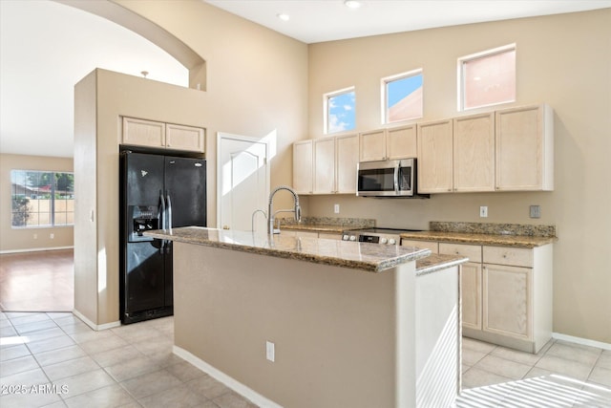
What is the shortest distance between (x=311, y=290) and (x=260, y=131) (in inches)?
137

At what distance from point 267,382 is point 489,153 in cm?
283

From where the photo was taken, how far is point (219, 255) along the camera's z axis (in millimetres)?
2668

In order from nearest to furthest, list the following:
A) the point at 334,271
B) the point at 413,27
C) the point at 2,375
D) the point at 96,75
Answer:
1. the point at 334,271
2. the point at 2,375
3. the point at 96,75
4. the point at 413,27

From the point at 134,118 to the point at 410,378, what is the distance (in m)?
3.59

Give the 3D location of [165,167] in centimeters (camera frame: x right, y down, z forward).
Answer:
(-150, -39, 411)

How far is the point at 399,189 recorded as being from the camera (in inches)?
166

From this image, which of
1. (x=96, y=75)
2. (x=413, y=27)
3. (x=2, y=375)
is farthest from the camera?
(x=413, y=27)

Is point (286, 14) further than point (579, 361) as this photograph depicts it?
Yes

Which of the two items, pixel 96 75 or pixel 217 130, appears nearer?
pixel 96 75

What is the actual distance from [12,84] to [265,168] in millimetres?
4829

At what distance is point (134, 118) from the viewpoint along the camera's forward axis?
3.98m

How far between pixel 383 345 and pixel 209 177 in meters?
3.36

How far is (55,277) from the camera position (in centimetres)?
636

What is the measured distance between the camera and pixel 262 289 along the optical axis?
234cm

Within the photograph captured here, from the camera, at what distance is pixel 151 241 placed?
4.03 m

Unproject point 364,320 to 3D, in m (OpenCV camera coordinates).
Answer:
(0.28, 0.55, 1.81)

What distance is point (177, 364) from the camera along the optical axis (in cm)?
294

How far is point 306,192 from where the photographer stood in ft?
17.6

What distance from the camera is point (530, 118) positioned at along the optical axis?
338 cm

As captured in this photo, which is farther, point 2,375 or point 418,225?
point 418,225

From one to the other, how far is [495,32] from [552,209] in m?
1.87

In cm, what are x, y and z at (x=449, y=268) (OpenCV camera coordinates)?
(83, 37, 222)
